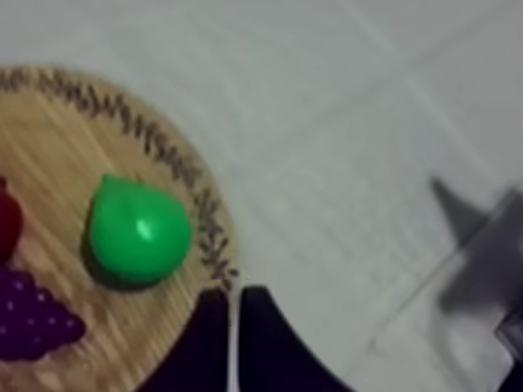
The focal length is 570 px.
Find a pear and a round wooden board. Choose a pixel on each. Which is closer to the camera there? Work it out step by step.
Pear: at (139, 221), depth ~ 37.0 cm
Round wooden board: at (39, 126), depth ~ 44.3 cm
Depths: 37.0 < 44.3
Answer: pear
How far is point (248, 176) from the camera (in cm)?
48.3
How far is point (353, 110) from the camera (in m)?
0.549
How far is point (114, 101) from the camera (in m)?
0.464
